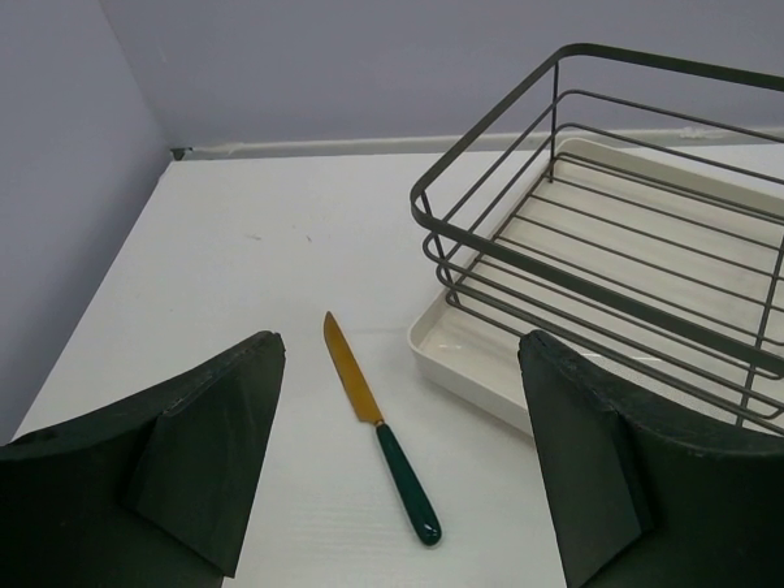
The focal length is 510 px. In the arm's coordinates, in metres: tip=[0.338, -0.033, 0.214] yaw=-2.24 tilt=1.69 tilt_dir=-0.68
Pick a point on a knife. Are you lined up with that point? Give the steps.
Knife: at (420, 513)
Spot straight below the gripper: (426, 559)
Offset right in the image ≈ -0.003 m
Offset up in the image ≈ 0.022 m
Image right, in the arm's axes = (cos(yaw), sin(yaw)) = (cos(-2.24), sin(-2.24)) = (-0.620, -0.784)
Image up, in the arm's axes = (-sin(yaw), cos(yaw)) = (0.784, -0.620)
Move = offset right × image right + offset up × image up = -0.003 × (-0.620, -0.784) + 0.022 × (0.784, -0.620) = (0.019, -0.011) m
Goal = tip + move = (0.338, -0.033) + (0.019, -0.011) = (0.357, -0.044) m
Distance to move = √(0.019² + (-0.011)²) = 0.022 m
Lined up (within 0.02 m)? 0.022 ≥ 0.02, so no
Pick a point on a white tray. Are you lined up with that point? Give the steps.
White tray: at (466, 354)
Spot straight below the gripper: (426, 559)
Offset right in the image ≈ 0.030 m
Offset up in the image ≈ 0.123 m
Image right, in the arm's axes = (cos(yaw), sin(yaw)) = (cos(-2.24), sin(-2.24)) = (-0.620, -0.784)
Image up, in the arm's axes = (-sin(yaw), cos(yaw)) = (0.784, -0.620)
Move = offset right × image right + offset up × image up = 0.030 × (-0.620, -0.784) + 0.123 × (0.784, -0.620) = (0.078, -0.100) m
Goal = tip + move = (0.338, -0.033) + (0.078, -0.100) = (0.416, -0.133) m
Distance to move = √(0.078² + (-0.100)²) = 0.127 m
Lined up (within 0.02 m)? 0.127 ≥ 0.02, so no
